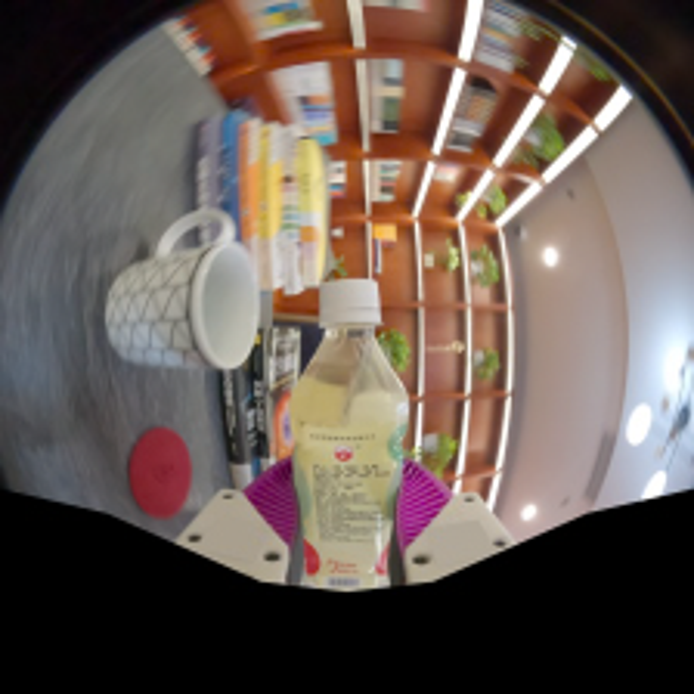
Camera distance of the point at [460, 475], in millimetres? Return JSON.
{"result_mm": 2254}
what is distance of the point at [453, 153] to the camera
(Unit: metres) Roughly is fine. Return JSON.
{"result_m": 1.32}
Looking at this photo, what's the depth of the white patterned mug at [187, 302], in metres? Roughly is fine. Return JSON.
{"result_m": 0.12}
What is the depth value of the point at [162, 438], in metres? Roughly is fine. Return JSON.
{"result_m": 0.18}
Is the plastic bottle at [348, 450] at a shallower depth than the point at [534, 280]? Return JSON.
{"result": true}
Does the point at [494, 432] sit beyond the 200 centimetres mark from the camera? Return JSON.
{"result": true}
